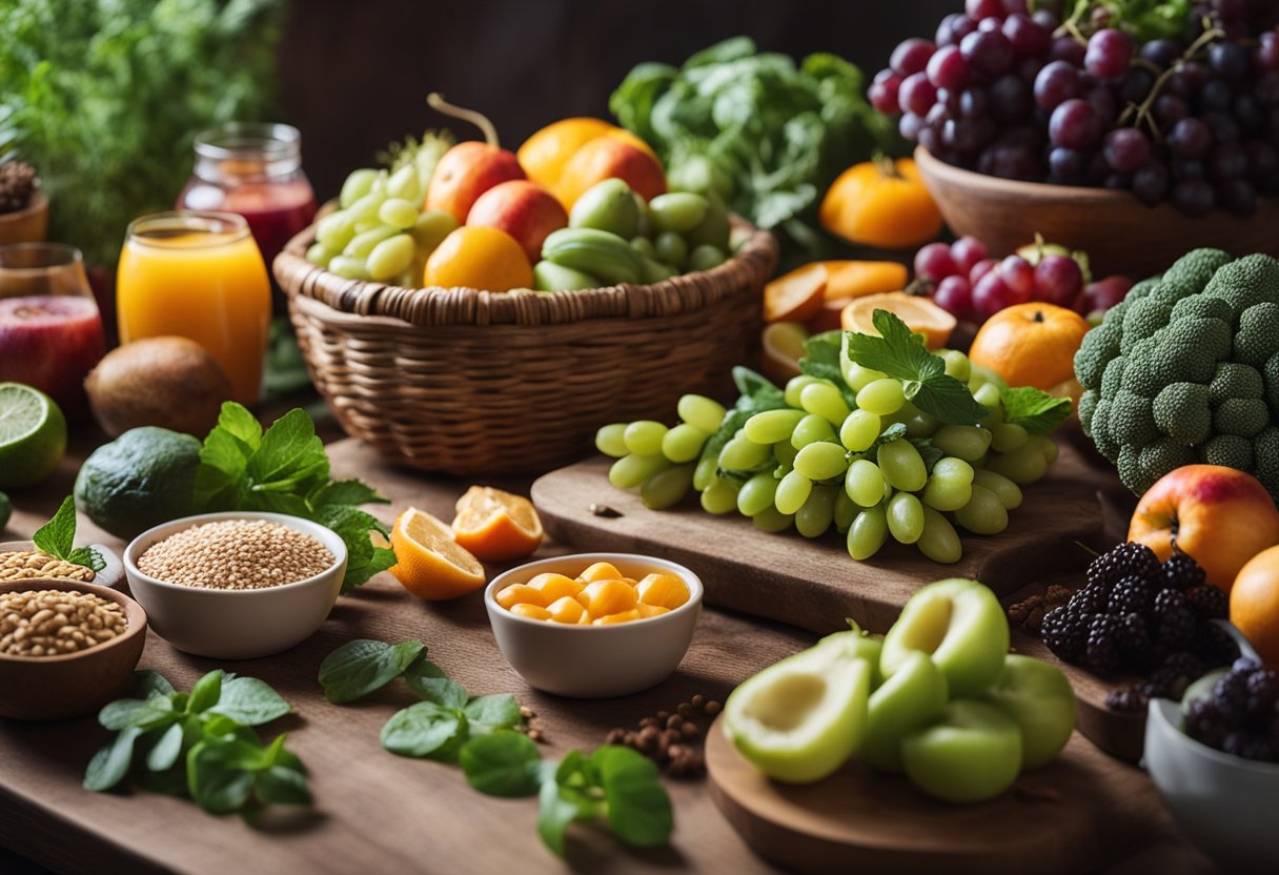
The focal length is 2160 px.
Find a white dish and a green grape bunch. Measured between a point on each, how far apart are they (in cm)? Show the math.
White dish: pixel (237, 608), depth ≈ 108.5 cm
Green grape bunch: pixel (853, 445), depth ≈ 116.1 cm
Gap in the image plane ≈ 32.8 cm
Depth gap = 116.1 - 108.5 = 7.6 cm
Distance = √(gap in the image plane² + depth gap²) = √(32.8² + 7.6²) = 33.7 cm
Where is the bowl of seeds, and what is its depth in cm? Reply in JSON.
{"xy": [237, 581], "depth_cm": 109.5}
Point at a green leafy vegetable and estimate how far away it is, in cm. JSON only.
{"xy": [755, 129], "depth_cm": 159.6}
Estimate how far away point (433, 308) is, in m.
1.266
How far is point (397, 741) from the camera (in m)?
1.021
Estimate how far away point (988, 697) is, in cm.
98.3
